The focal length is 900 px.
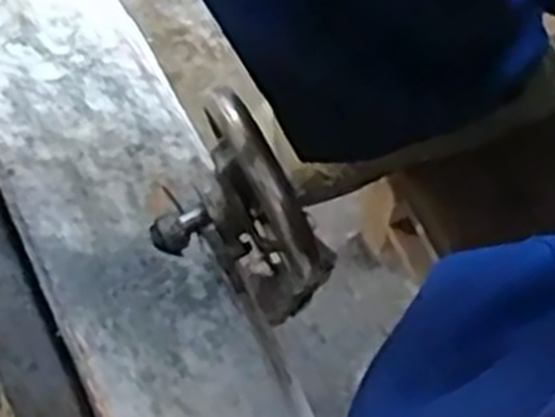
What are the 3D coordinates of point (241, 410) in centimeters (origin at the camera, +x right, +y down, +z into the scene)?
(-1.7, 9.7, 42.9)

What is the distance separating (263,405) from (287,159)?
26.1 cm

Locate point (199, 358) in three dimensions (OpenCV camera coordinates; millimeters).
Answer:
(-36, 70, 419)

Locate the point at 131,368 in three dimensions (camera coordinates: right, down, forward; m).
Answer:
(-0.059, 0.065, 0.363)

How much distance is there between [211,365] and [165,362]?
3.6 cm

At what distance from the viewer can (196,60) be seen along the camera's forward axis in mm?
1195

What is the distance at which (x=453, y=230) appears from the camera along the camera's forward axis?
2.273 feet

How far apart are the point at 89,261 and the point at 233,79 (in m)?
0.84

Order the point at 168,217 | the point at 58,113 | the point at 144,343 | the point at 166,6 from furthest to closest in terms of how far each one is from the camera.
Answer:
1. the point at 166,6
2. the point at 168,217
3. the point at 58,113
4. the point at 144,343

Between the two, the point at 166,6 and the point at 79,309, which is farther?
the point at 166,6

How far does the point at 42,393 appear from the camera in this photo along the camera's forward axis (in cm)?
31.6

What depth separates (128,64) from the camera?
0.51 metres

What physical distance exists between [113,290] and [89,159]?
2.97 inches

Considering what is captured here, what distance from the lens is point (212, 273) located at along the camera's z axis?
45.3cm

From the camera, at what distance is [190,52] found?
3.922ft

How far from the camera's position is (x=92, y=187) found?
410 millimetres

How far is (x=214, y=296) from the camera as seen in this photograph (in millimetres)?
445

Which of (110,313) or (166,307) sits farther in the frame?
(166,307)

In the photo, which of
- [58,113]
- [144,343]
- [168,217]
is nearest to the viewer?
[144,343]

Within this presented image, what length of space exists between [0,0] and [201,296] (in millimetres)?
172

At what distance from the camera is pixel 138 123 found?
471mm
